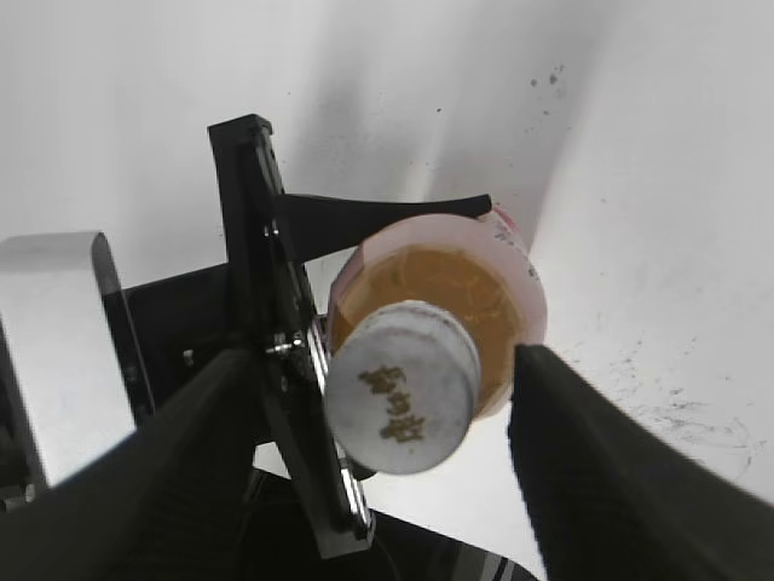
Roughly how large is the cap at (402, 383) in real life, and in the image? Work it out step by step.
Real span ≈ 3.2 cm
Edge pixels: (387, 472), (417, 302)
Apparent span = √((417 - 387)² + (472 - 302)²) = 173 px
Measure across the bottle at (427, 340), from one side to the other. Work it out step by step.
Real span ≈ 5.4 cm
Edge pixels: (329, 340), (542, 340)
Apparent span = 542 - 329 = 213 px
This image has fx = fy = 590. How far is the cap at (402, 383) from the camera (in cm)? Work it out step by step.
Depth = focal length × real span / apparent span = 590 × 3.2 / 173 = 10.9 cm
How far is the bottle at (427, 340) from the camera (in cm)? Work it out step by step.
Depth = focal length × real span / apparent span = 590 × 5.4 / 213 = 15.0 cm
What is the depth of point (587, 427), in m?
0.086
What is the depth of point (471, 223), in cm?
16.1
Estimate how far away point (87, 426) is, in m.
0.128
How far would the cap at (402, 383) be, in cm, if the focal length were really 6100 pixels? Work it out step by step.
Depth = focal length × real span / apparent span = 6100 × 3.2 / 173 = 112.8 cm
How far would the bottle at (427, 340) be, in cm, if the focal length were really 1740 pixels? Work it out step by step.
Depth = focal length × real span / apparent span = 1740 × 5.4 / 213 = 44.1 cm
